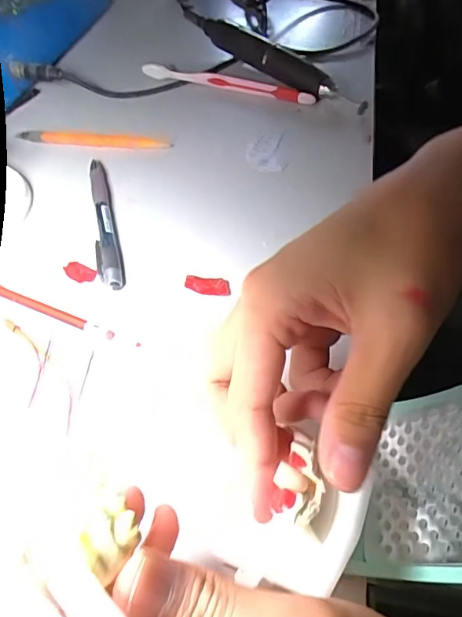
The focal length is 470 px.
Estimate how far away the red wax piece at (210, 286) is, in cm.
30.5
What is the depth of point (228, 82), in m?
0.439
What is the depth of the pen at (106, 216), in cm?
34.4
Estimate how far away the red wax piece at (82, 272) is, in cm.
32.2
